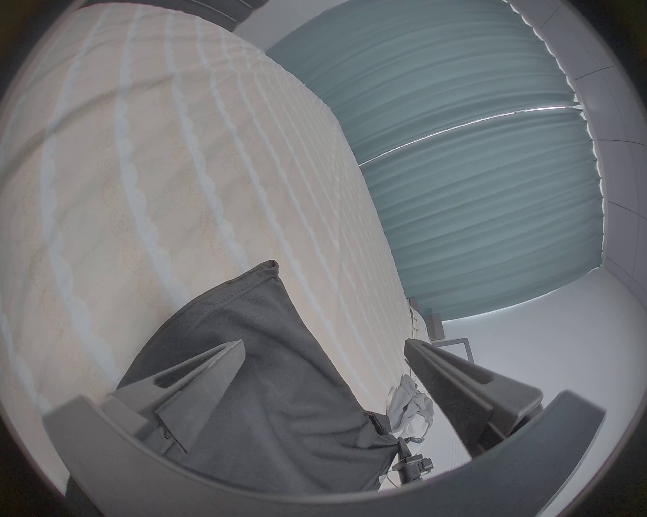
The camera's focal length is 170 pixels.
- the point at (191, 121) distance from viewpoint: 14.5cm
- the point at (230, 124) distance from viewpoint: 20.0cm
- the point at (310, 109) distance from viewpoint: 54.6cm
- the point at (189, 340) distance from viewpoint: 11.1cm
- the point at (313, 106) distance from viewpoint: 59.4cm
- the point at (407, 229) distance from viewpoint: 138.5cm
